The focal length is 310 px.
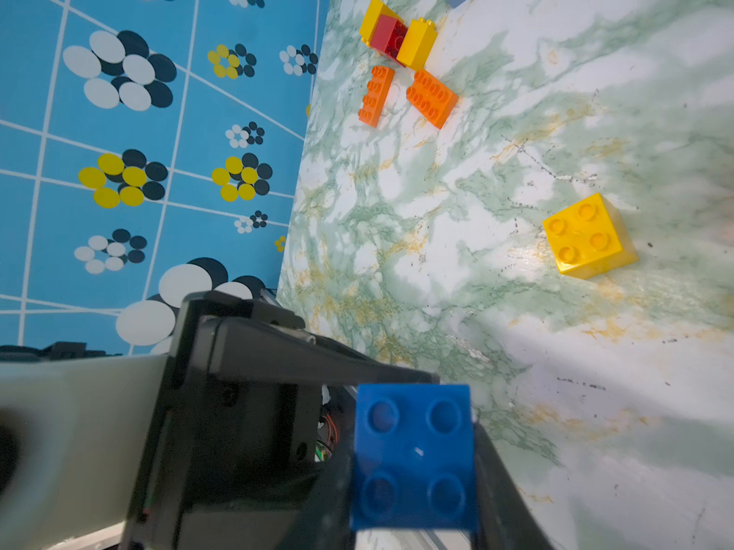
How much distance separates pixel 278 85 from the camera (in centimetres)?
58.7

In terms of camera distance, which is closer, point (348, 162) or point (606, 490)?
point (606, 490)

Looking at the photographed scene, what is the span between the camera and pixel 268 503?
0.105 m

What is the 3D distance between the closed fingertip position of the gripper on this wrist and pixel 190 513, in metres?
0.075

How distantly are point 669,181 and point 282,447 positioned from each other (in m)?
0.240

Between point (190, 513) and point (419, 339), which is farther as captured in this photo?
point (419, 339)

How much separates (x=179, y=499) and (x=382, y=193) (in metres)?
0.306

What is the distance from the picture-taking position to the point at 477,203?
0.251 m

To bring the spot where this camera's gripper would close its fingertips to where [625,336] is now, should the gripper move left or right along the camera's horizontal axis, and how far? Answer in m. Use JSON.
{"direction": "right", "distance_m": 0.134}

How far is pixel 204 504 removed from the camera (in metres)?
0.109

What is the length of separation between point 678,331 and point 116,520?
0.250 meters

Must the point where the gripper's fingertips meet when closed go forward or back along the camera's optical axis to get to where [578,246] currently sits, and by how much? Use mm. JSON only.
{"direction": "forward", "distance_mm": 63}

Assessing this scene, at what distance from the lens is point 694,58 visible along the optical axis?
147 mm

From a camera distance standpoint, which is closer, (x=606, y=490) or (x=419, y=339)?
(x=606, y=490)

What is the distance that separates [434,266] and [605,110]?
163mm

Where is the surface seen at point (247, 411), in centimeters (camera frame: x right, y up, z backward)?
(-4.8, -5.3, -13.5)

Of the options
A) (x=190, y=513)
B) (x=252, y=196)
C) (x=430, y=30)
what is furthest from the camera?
(x=252, y=196)

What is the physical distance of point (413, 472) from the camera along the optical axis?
7.6cm

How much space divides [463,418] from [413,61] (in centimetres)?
34.2

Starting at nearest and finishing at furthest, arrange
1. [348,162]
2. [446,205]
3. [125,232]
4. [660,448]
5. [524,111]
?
[660,448] < [524,111] < [446,205] < [348,162] < [125,232]

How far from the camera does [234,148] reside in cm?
58.0

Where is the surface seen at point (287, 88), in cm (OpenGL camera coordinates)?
(-14.5, 33.0, -59.5)

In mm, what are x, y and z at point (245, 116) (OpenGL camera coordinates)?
(-215, 267, -576)

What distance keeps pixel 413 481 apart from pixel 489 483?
18 millimetres

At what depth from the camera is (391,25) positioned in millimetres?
326

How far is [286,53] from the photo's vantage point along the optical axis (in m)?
0.582

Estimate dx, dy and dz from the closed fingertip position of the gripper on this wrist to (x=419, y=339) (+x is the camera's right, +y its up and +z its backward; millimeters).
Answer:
(36, -8, -195)
